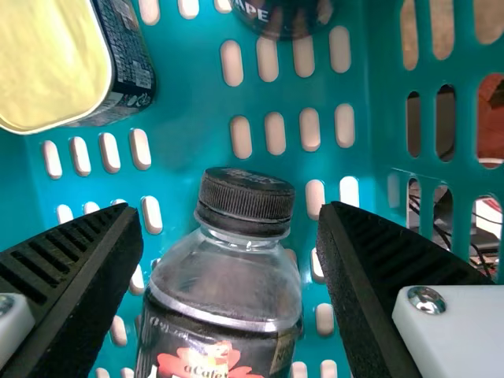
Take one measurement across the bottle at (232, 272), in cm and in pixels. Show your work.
True size ≈ 6.2 cm
Endpoints: (153, 272), (298, 272)
Size in pixels = 298 - 153 = 145 px
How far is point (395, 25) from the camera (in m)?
0.124
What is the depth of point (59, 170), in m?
0.174
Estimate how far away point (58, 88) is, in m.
0.112
